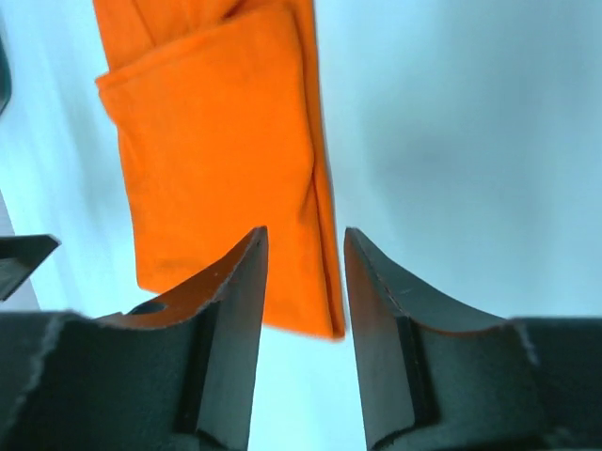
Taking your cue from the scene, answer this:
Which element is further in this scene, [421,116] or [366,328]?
[421,116]

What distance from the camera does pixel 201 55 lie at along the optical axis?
0.228 metres

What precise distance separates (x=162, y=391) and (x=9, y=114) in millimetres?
616

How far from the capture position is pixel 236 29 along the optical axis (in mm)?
207

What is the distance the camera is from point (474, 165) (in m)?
0.152

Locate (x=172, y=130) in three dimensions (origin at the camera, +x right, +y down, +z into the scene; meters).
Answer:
(-0.096, -0.071, 0.266)

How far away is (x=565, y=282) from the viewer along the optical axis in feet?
0.459

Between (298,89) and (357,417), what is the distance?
0.647 ft

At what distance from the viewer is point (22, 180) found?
52.6cm

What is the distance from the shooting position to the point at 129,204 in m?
0.332

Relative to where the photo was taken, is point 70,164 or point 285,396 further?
point 70,164

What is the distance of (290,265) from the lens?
0.226m

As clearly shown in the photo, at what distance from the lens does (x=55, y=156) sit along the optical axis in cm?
43.0

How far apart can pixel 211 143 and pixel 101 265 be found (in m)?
0.257

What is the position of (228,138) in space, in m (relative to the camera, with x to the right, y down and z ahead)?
(-0.049, -0.057, 0.234)

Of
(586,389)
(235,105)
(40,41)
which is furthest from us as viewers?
(40,41)

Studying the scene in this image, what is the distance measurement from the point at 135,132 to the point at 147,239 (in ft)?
0.306

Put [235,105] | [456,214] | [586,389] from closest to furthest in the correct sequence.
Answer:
[586,389], [456,214], [235,105]

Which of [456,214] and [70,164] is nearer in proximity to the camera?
[456,214]

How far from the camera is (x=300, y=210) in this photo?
21.3 cm

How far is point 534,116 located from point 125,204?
1.103 feet

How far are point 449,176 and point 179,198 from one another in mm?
199

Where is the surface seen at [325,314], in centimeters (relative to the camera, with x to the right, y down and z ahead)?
(1.2, 5.1, 22.0)
